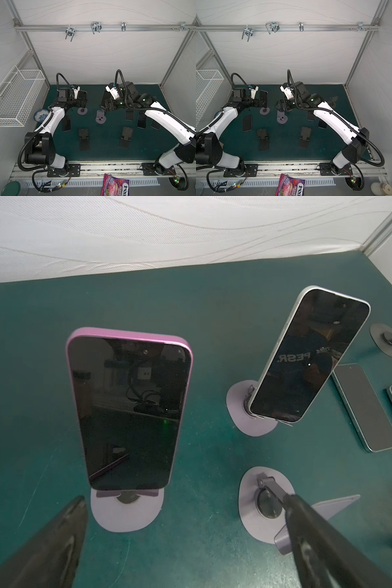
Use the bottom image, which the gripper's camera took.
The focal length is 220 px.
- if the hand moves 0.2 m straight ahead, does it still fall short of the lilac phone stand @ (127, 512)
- no
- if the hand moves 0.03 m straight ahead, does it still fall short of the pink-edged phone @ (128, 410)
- yes
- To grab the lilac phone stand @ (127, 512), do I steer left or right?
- left
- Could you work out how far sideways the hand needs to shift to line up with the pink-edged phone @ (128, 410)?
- 0.038 m left
